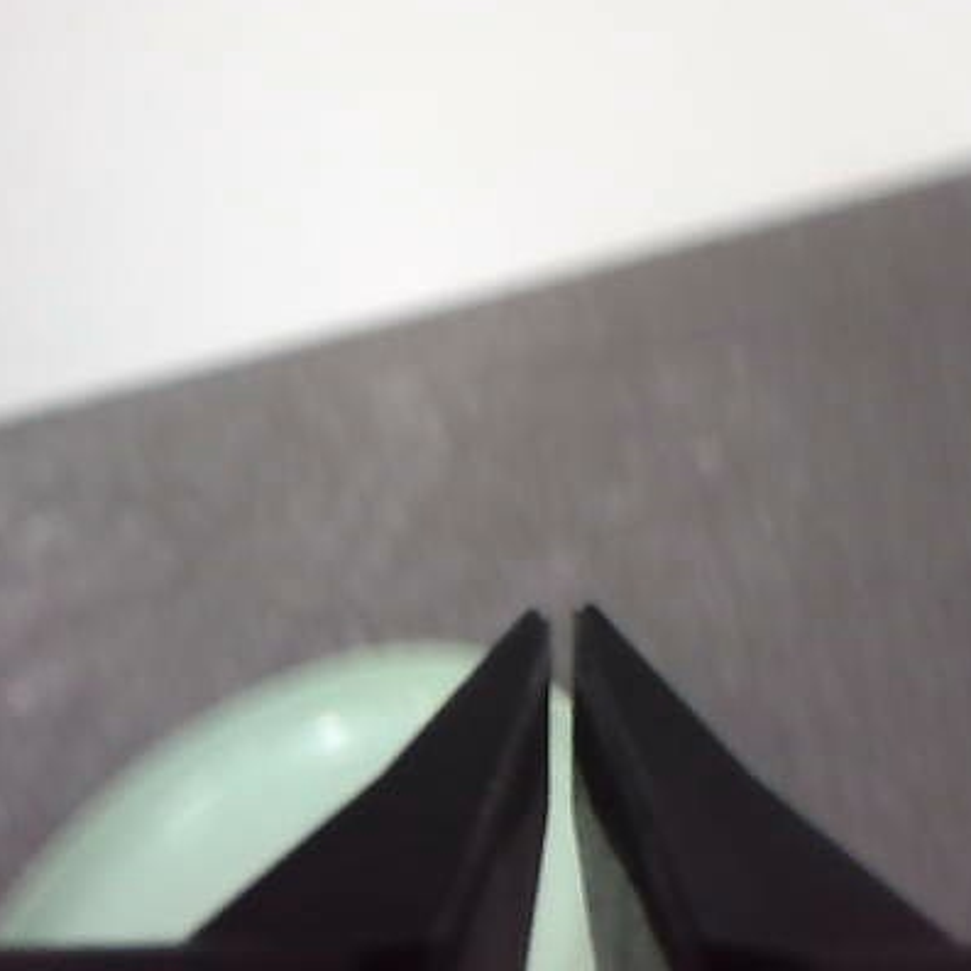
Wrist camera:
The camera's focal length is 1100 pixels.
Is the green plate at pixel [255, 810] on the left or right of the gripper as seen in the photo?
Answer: left
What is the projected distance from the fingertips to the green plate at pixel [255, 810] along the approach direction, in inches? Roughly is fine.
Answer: 8
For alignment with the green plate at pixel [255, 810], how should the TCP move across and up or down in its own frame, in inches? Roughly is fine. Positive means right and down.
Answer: (-4, 8)
